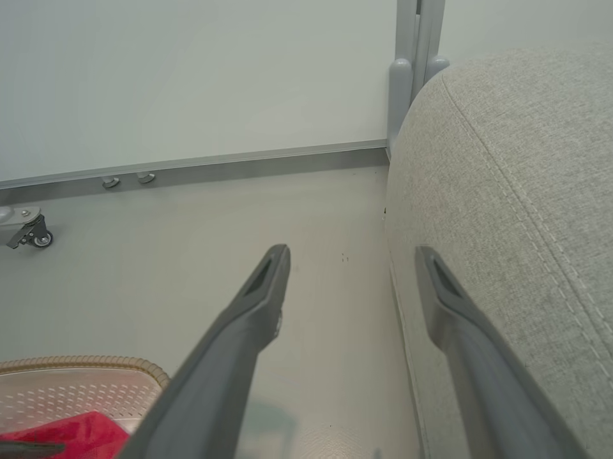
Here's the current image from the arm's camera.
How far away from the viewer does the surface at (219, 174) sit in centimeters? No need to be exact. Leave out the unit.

72

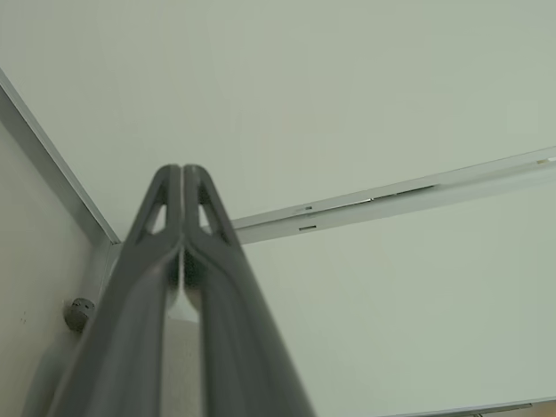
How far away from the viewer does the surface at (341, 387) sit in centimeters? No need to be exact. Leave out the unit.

134

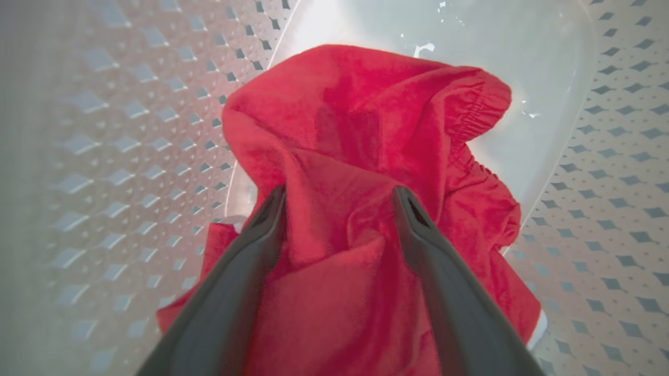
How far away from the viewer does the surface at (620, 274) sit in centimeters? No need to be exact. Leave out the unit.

16

